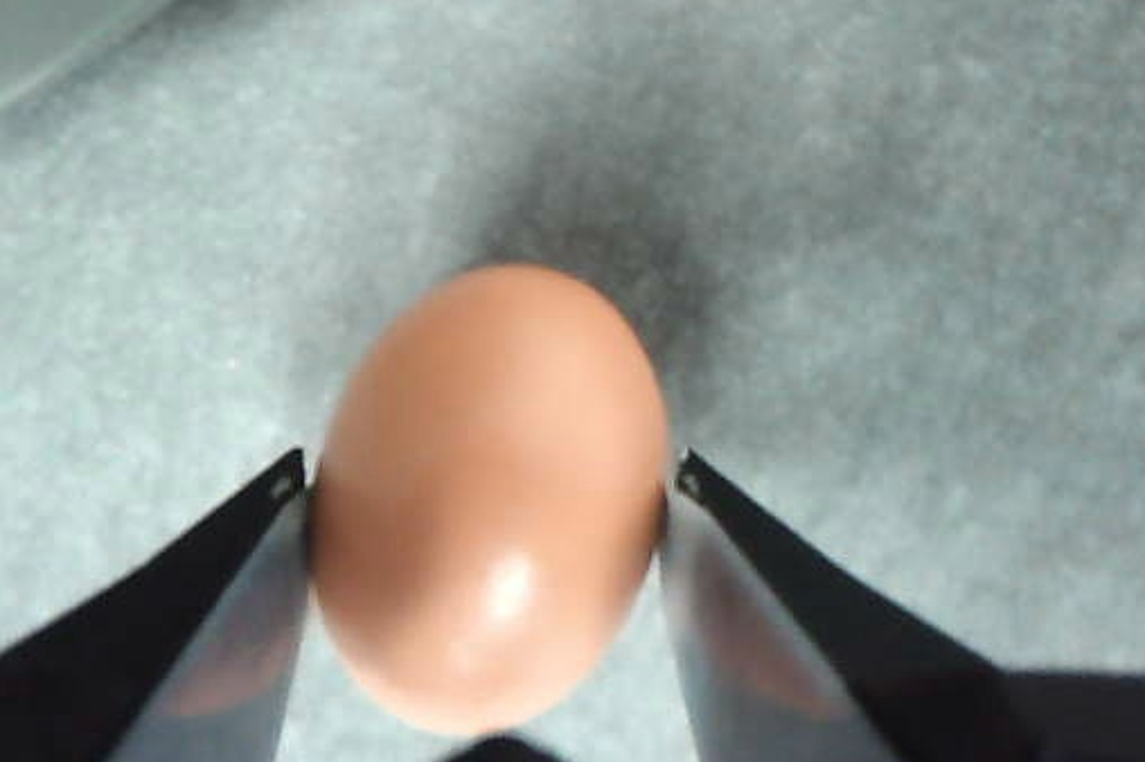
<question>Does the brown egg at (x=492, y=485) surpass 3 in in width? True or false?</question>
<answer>False.</answer>
